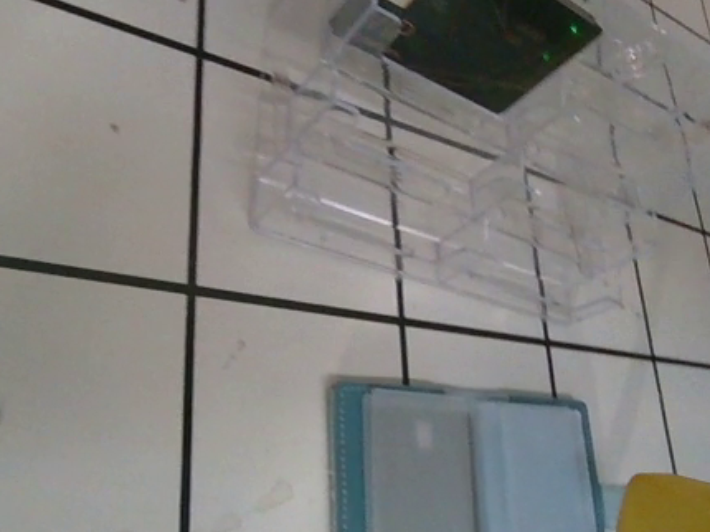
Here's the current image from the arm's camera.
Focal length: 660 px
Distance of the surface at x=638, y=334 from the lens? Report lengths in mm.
Roughly 405 mm.
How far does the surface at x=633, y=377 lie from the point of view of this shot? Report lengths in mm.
388 mm from the camera.
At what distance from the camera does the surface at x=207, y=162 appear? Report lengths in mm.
Roughly 248 mm.
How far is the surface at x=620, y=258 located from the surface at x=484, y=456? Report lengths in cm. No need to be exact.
Estimated: 19 cm.
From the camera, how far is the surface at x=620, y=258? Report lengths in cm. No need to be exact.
Looks like 41 cm.
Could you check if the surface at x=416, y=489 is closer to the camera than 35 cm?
yes
